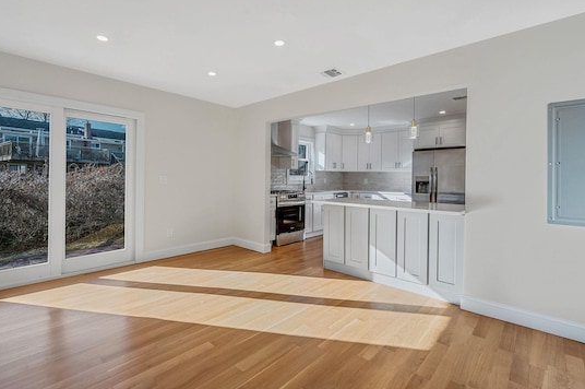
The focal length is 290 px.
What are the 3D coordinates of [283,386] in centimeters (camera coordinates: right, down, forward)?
(-7, 116, 180)

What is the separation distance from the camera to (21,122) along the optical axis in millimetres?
3065

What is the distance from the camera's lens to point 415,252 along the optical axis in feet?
11.1

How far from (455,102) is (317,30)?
3.58 m

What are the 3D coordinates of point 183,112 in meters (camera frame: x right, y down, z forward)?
(-1.80, -1.36, 4.57)

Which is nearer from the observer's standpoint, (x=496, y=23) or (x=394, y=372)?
(x=394, y=372)

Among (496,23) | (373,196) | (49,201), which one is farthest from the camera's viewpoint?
(373,196)

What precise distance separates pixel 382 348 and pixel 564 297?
159 centimetres

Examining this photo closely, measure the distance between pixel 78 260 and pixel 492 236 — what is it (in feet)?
15.5

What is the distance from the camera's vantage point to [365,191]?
7.83 m

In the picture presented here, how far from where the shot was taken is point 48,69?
3.18m

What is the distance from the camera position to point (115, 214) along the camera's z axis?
12.9 feet

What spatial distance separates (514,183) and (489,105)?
2.46ft

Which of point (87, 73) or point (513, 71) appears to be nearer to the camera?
point (513, 71)

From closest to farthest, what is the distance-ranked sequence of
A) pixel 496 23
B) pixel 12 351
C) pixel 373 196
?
1. pixel 12 351
2. pixel 496 23
3. pixel 373 196

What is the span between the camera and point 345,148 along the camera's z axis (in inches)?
297

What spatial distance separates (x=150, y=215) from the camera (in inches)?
166

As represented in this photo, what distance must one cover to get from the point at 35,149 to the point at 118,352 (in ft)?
8.87

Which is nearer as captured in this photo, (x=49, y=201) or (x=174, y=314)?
(x=174, y=314)

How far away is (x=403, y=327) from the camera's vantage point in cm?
258

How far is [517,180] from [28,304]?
15.5 ft

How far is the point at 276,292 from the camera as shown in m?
3.22

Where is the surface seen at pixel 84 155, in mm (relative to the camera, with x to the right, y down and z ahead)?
(-2748, -513, 3587)
